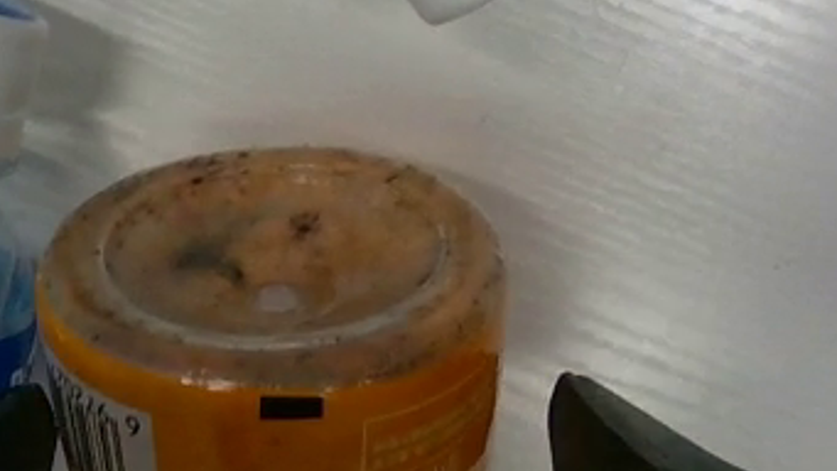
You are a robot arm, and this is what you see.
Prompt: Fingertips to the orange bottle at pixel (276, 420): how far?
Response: About 43 millimeters

